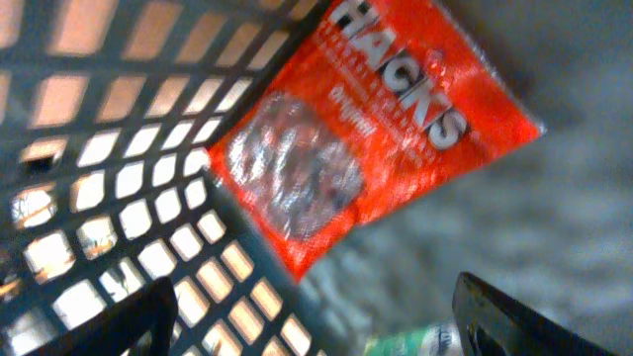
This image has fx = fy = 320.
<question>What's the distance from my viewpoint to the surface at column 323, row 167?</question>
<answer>18.1 centimeters.</answer>
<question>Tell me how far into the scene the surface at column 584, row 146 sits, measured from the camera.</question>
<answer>14.8 centimeters.</answer>
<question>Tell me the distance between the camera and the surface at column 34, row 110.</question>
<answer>11.5 centimeters.</answer>
